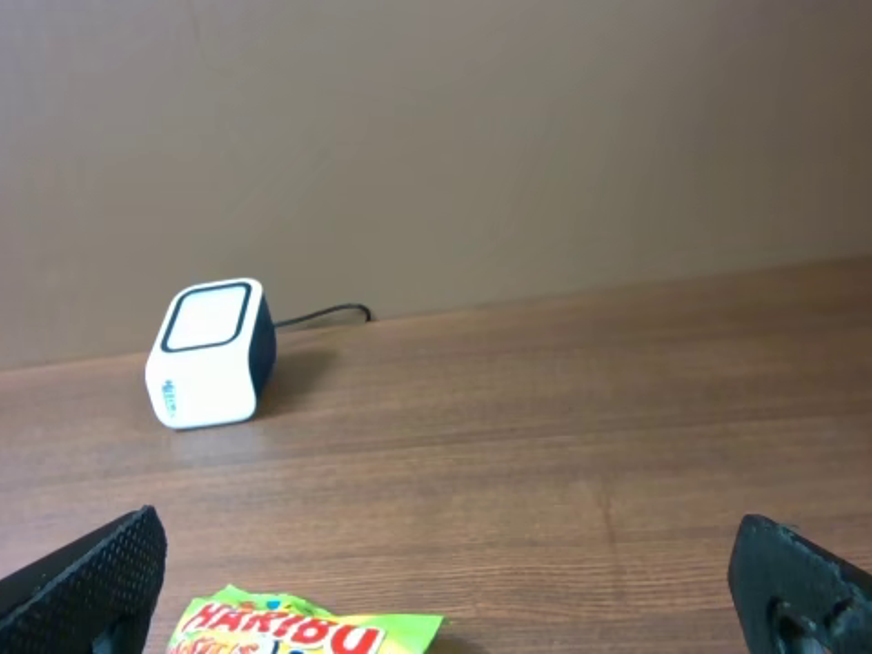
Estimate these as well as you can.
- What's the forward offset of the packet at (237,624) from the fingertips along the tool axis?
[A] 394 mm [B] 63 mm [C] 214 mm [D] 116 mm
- D
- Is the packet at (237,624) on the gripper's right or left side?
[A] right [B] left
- B
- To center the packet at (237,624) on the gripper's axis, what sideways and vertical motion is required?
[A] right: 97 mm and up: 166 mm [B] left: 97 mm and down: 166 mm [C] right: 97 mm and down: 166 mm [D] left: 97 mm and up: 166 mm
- B
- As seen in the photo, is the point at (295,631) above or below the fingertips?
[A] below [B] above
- A
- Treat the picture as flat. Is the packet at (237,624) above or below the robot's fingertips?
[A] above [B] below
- B
